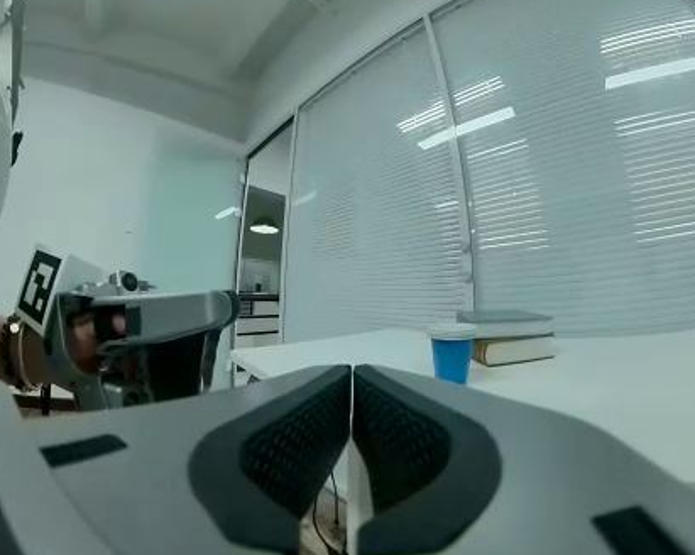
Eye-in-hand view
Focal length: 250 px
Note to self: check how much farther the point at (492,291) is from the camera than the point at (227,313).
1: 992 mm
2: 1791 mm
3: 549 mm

3

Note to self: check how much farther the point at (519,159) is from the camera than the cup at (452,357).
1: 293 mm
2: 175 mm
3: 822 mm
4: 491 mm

1

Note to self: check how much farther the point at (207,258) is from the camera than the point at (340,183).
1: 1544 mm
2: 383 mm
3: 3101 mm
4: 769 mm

4

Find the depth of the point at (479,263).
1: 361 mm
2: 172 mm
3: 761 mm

3

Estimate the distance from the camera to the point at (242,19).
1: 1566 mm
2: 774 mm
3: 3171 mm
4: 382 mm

1

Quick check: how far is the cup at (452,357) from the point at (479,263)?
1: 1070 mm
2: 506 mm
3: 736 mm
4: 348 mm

2

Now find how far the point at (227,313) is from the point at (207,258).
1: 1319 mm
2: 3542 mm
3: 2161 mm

3

